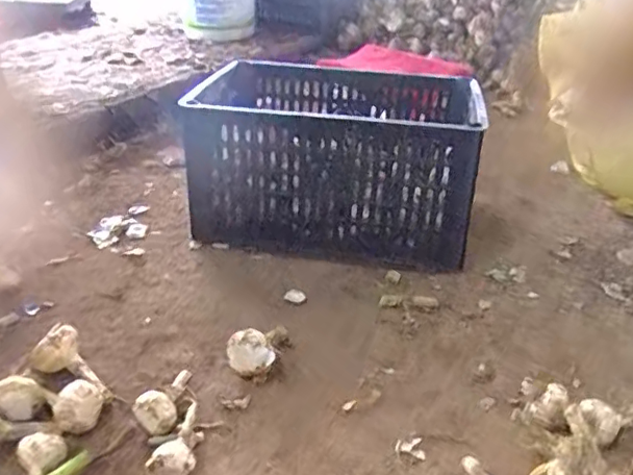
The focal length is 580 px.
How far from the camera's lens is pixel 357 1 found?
7.898 feet

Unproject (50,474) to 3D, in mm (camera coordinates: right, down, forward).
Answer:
(-251, 223, 546)

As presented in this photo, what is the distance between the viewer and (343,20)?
2341mm

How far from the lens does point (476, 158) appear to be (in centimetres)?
86.9

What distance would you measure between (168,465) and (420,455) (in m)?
0.253

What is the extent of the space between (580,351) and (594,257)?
25.3 cm

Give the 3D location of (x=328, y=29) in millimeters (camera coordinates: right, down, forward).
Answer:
(48, -828, 2310)

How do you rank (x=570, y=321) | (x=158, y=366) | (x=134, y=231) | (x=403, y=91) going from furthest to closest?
(x=403, y=91) > (x=134, y=231) > (x=570, y=321) > (x=158, y=366)

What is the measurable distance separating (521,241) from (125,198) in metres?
0.751

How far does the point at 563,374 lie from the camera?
0.714m

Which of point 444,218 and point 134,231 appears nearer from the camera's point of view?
point 444,218

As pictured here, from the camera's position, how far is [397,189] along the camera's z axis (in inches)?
35.65

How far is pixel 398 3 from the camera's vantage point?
2271mm

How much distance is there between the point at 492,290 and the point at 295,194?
34.2cm

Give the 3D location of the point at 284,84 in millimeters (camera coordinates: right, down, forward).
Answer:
(-64, -306, 1161)

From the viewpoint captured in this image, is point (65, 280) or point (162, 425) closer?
point (162, 425)

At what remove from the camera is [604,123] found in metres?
1.182

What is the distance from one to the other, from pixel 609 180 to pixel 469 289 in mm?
556

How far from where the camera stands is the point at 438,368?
72.9 centimetres

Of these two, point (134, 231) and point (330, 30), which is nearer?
point (134, 231)

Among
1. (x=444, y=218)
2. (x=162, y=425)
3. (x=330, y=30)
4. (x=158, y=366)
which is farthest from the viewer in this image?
(x=330, y=30)

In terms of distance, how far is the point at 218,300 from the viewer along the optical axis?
84.5 cm

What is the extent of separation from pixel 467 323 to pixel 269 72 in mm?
648
